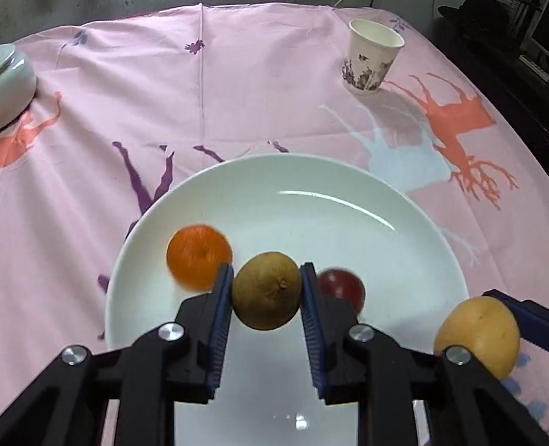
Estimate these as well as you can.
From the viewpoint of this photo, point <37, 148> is 279 millimeters away.
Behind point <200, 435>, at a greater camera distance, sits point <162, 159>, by 125 millimeters.
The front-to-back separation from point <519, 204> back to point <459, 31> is 615 millimeters.
